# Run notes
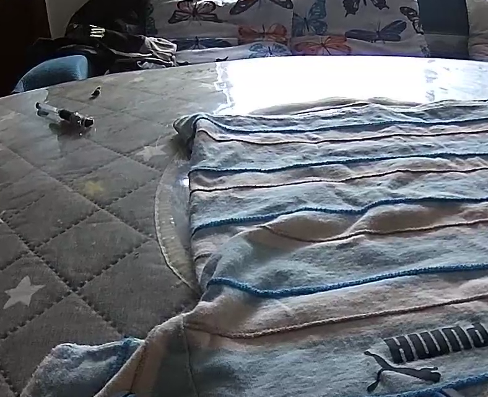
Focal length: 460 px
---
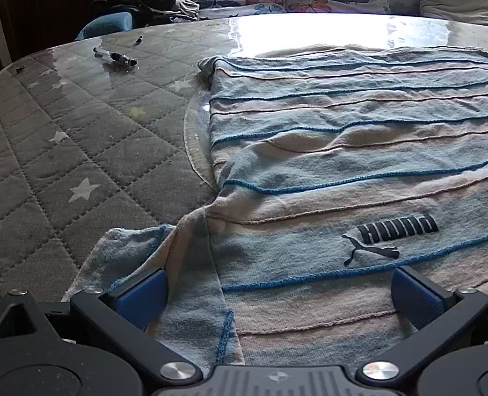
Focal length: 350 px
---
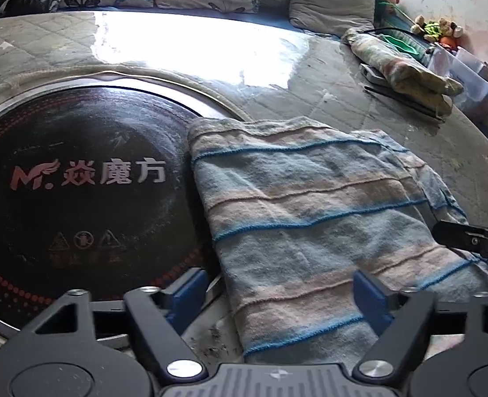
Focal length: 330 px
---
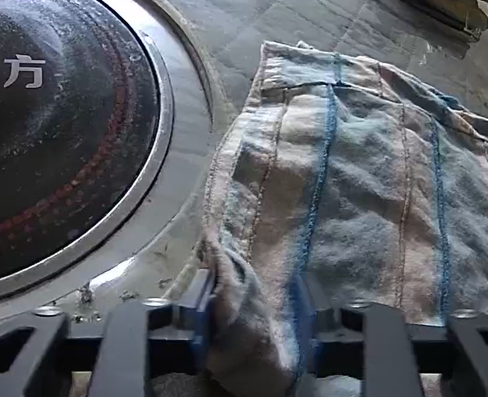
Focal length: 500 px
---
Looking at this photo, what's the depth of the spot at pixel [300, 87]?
The spot at pixel [300, 87] sits about 232 mm away.
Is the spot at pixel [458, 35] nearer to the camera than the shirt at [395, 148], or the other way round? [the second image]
The shirt at [395, 148], by the look of it.
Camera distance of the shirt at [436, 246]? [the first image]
I'd estimate 227 mm.
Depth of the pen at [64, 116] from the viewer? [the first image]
Depth: 444 mm.
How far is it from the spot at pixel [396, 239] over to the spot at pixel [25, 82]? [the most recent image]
Looks like 180 mm.
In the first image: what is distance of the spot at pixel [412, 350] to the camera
That's 161 mm.
